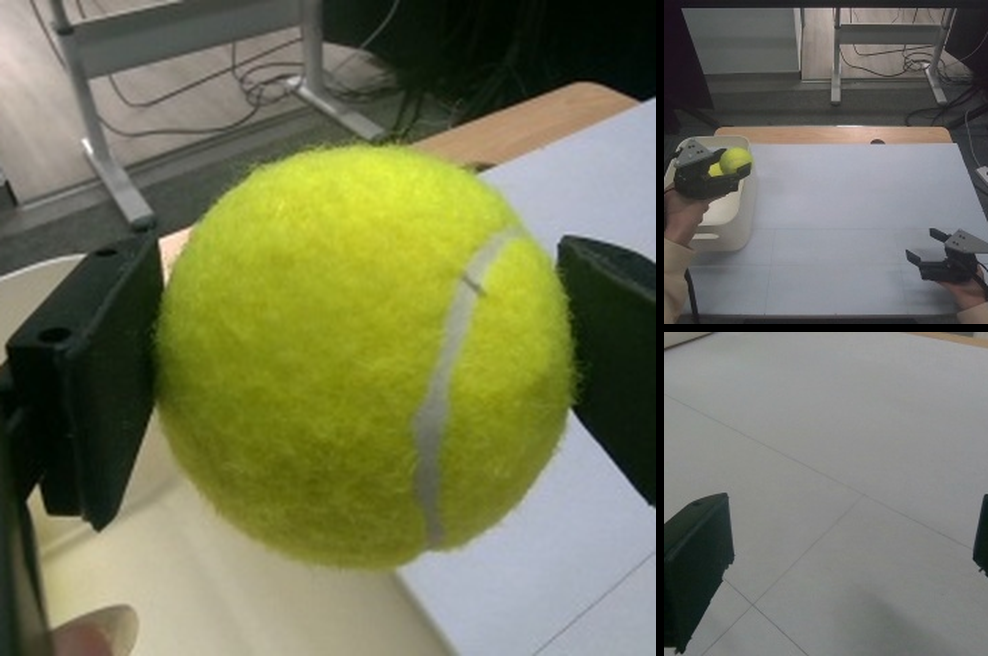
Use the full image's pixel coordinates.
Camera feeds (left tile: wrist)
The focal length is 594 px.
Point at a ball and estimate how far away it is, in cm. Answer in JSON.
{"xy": [343, 340], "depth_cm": 8.2}
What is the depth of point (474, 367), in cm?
8.3
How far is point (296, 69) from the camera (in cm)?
229.0
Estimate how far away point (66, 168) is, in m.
1.805
